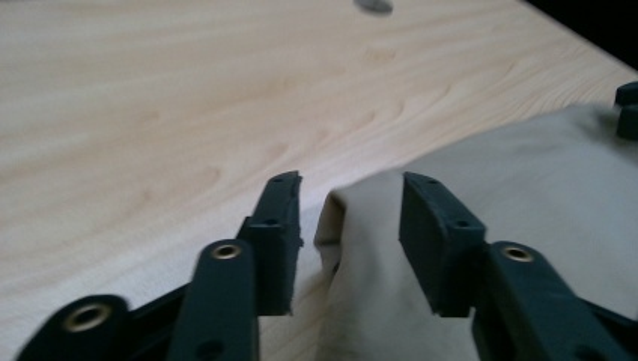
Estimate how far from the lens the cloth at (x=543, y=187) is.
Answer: about 249 millimeters
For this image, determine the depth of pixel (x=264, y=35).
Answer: about 310 millimeters
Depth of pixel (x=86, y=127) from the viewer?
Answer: about 213 millimeters
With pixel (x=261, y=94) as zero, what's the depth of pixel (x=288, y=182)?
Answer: about -163 millimeters
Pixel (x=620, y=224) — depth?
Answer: about 238 millimeters
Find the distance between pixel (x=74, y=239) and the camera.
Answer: about 170 millimeters
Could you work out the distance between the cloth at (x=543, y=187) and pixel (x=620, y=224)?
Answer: about 57 millimeters
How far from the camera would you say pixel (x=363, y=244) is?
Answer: about 189 millimeters
